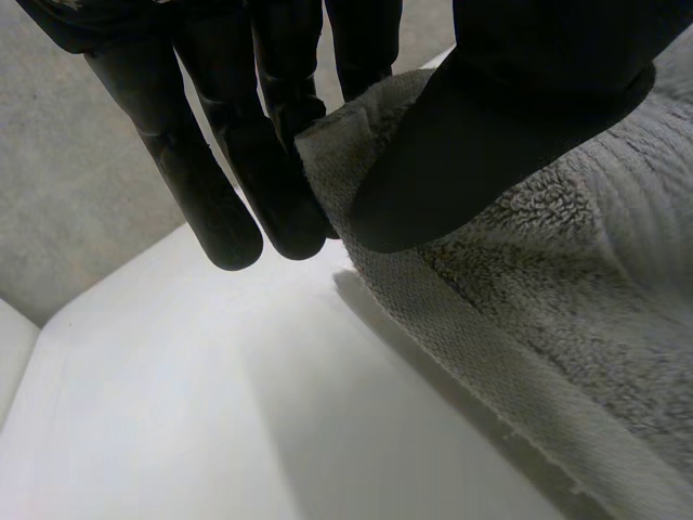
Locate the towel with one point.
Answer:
(574,326)

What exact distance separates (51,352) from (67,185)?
20.8 cm

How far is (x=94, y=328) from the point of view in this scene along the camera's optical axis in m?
0.485

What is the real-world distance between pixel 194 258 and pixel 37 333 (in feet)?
0.774

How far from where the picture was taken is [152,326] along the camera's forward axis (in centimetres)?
43.8

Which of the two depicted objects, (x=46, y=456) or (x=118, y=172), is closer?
(x=46, y=456)

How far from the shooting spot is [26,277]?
1.825ft

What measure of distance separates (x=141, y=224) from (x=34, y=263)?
14.1cm

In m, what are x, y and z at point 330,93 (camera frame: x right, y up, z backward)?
(-0.025, 0.251, -0.626)

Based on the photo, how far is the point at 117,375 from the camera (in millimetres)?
391

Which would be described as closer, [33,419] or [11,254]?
[33,419]

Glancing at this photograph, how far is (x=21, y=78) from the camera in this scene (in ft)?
1.565

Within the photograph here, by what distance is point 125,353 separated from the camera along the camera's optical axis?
0.417 meters

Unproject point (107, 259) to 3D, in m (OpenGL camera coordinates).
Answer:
(-0.334, 0.006, -0.587)

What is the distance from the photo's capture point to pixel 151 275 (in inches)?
20.95

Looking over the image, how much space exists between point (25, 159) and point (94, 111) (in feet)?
0.329

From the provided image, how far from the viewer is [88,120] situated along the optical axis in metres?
0.518

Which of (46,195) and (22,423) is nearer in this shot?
(22,423)
